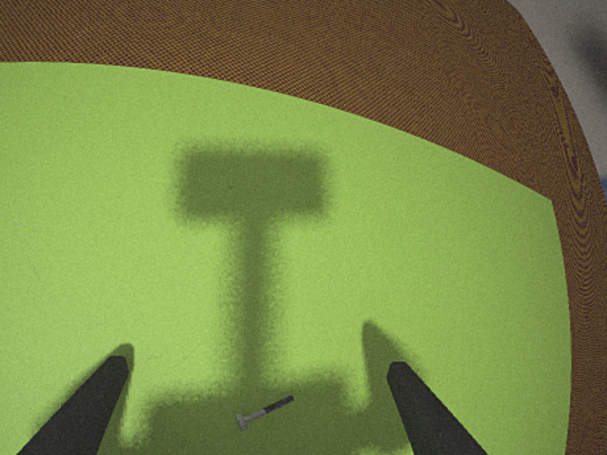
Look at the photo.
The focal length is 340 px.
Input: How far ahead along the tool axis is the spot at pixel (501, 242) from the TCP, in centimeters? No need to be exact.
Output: 12 centimeters
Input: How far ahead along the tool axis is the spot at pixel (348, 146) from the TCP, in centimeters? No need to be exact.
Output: 10 centimeters
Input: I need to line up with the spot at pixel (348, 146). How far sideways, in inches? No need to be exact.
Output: Right by 2 inches
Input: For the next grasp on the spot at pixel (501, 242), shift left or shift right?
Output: Right
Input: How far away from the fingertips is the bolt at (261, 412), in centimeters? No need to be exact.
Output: 3 centimeters
